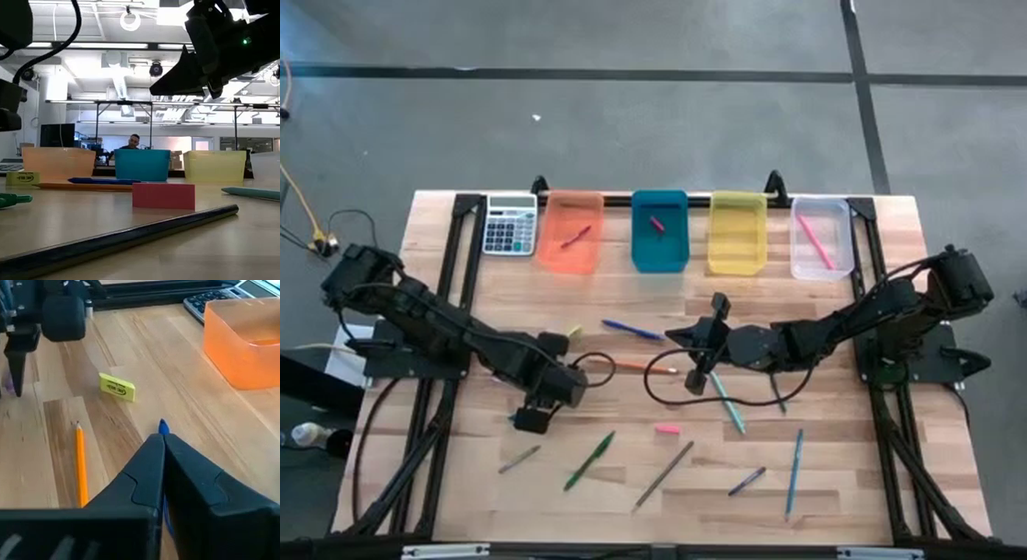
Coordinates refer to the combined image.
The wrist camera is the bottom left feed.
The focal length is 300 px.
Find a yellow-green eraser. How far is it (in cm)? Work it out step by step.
Position in the image: (117, 387)
Edges: (99, 380), (134, 394)
Span in pixels = √((134 − 99)² + (394 − 380)²) = 38 px
Physical span ≈ 4.5 cm
Depth = focal length × physical span / span in pixels = 300 × 4.5 / 38 = 35.5 cm
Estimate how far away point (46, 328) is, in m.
0.28
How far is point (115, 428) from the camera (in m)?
0.31
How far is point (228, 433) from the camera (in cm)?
31.1
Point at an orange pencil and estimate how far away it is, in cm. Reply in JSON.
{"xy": [82, 462], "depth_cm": 26.5}
